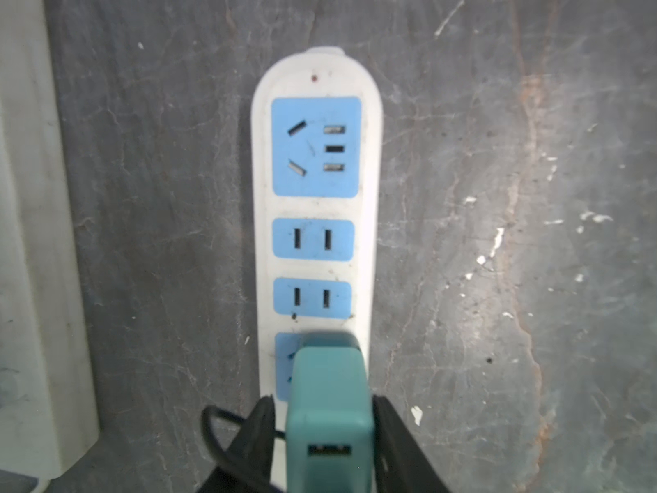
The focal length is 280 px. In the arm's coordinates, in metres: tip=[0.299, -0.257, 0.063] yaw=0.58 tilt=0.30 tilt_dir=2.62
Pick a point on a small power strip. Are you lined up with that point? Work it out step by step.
Small power strip: pixel (318, 105)
Going straight down, the gripper lands at: (325, 405)
Offset right in the image ≈ -0.006 m
Offset up in the image ≈ 0.097 m
Image right, in the arm's axes = (cos(yaw), sin(yaw)) = (cos(0.58), sin(0.58)) = (0.836, 0.548)
Image up, in the arm's axes = (-sin(yaw), cos(yaw)) = (-0.548, 0.836)
Move = offset right · image right + offset up · image up = -0.006 · (0.836, 0.548) + 0.097 · (-0.548, 0.836) = (-0.058, 0.078) m
Goal = tip + move = (0.299, -0.257) + (-0.058, 0.078) = (0.241, -0.179) m
Distance to move = √((-0.058)² + 0.078²) = 0.097 m
Lined up (within 0.02 m)? 0.097 ≥ 0.02, so no
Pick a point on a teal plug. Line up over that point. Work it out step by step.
Teal plug: pixel (329, 415)
Going straight down, the gripper lands at: (325, 405)
Offset right in the image ≈ 0.003 m
Offset up in the image ≈ 0.009 m (as if seen from straight overhead; perspective puts the point's pixel below the landing spot)
Image right, in the arm's axes = (cos(yaw), sin(yaw)) = (cos(0.58), sin(0.58)) = (0.836, 0.548)
Image up, in the arm's axes = (-sin(yaw), cos(yaw)) = (-0.548, 0.836)
Move = offset right · image right + offset up · image up = 0.003 · (0.836, 0.548) + 0.009 · (-0.548, 0.836) = (-0.002, 0.009) m
Goal = tip + move = (0.299, -0.257) + (-0.002, 0.009) = (0.297, -0.248) m
Distance to move = √((-0.002)² + 0.009²) = 0.009 m
Lined up before the move (within 0.02 m)? 0.009 < 0.02, so yes
